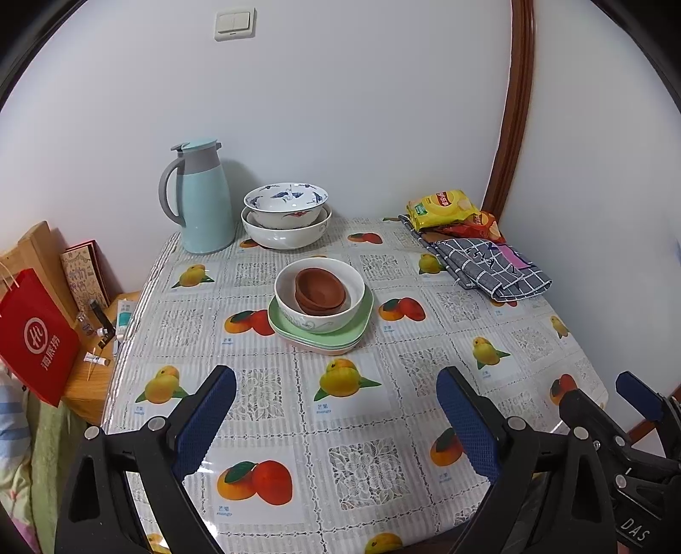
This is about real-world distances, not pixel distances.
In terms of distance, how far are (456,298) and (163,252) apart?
64.5 centimetres

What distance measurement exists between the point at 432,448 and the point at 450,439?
2.8cm

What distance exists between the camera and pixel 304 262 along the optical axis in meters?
0.38

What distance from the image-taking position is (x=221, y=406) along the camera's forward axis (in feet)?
0.31

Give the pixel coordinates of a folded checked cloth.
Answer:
(489,264)

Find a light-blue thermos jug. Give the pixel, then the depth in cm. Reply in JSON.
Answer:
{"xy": [204, 200], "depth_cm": 44.4}

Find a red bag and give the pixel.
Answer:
(33,336)

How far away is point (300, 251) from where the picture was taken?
0.54 metres

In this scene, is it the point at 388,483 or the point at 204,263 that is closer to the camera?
the point at 388,483

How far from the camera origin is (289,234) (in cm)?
47.2

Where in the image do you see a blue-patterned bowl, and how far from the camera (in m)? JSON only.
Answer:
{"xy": [285, 204], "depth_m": 0.593}

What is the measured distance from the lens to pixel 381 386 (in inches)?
12.67

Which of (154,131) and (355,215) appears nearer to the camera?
(154,131)

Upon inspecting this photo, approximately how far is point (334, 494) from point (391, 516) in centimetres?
6.7

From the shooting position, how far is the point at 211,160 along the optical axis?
1.370 ft

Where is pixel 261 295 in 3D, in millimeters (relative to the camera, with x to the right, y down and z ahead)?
(-127, -1, 430)

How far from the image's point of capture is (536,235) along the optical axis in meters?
0.60

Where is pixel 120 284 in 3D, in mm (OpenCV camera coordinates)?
(-688, -41, 625)

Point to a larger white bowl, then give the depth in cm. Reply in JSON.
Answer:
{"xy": [285, 235], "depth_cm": 47.1}

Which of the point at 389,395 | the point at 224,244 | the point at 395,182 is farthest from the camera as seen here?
the point at 395,182

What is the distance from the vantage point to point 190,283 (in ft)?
1.44

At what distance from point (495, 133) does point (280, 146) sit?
661mm
